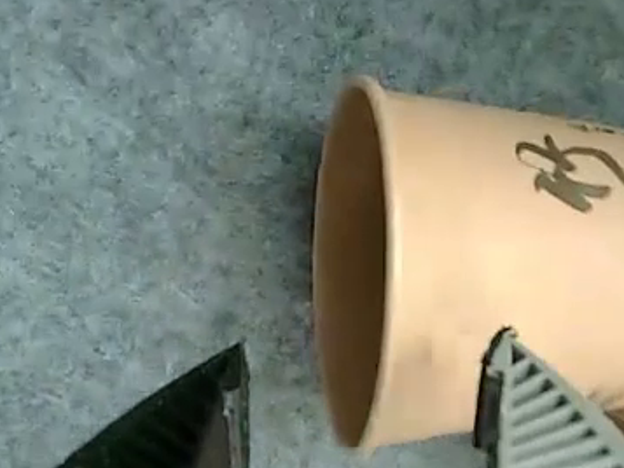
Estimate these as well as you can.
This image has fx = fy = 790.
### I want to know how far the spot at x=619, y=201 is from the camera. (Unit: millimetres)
The spot at x=619, y=201 sits about 147 mm away.

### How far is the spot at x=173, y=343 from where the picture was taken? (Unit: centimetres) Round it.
Looks like 20 cm.

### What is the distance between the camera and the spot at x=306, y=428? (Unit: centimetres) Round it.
Approximately 21 cm.

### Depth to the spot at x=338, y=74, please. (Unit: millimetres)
About 185 mm.

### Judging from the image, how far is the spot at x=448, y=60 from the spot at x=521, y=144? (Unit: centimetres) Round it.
Roughly 5 cm in a straight line.

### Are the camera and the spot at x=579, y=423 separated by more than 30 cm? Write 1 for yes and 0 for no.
0

